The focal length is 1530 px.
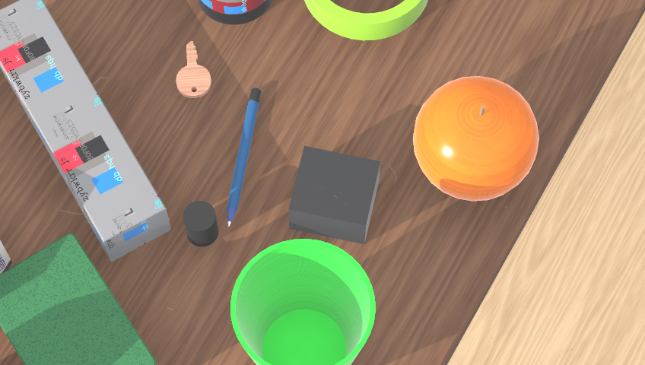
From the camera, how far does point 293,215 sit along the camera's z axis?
100.3 cm

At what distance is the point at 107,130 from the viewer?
39.83 inches

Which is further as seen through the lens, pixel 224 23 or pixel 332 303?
pixel 224 23

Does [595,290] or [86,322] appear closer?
[86,322]

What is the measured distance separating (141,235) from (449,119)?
216 mm

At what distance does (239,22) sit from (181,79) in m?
0.060

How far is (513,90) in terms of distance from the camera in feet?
3.279

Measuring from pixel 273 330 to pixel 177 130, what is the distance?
160mm

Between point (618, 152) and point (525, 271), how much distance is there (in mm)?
215

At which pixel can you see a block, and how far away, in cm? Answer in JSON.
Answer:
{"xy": [334, 195], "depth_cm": 99.9}

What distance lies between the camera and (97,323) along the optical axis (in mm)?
962

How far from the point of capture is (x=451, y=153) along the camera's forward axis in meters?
0.978

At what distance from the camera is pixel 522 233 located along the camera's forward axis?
6.562 feet

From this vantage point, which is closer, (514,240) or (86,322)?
(86,322)

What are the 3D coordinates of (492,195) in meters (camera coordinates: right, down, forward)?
(0.111, 0.008, 0.997)

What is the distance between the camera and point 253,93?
41.68 inches

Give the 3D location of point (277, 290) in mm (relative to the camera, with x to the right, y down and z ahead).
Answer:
(-29, 69, 968)

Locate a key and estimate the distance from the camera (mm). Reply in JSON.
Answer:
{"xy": [193, 76], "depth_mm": 1068}

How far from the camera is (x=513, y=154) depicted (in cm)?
97.9
